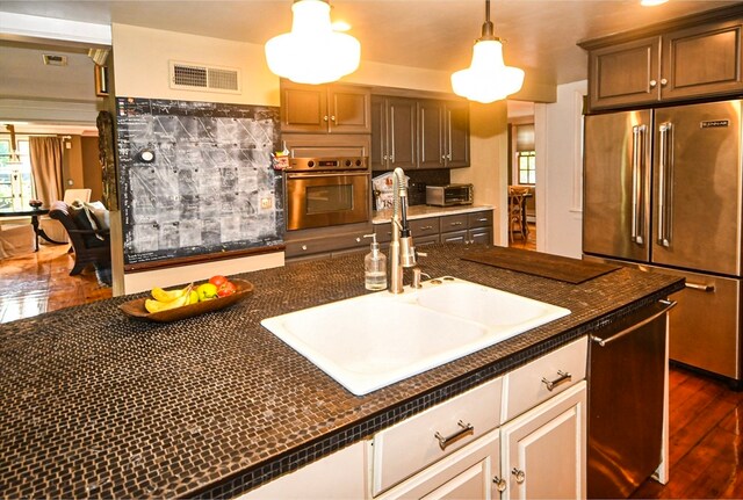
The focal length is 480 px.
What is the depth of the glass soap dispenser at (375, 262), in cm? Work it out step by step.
Edges: (375, 233), (375, 291)
Actual span ≈ 21.8 cm
Span in pixels = 291 - 233 = 58 px
Depth = focal length × actual span / span in pixels = 480 × 21.8 / 58 = 180.4 cm
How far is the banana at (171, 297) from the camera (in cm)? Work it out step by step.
Edges: (144, 303), (195, 291)
Actual span ≈ 16.4 cm
Span in pixels = √((195 - 144)² + (303 - 291)²) = 52 px
Depth = focal length × actual span / span in pixels = 480 × 16.4 / 52 = 151.4 cm
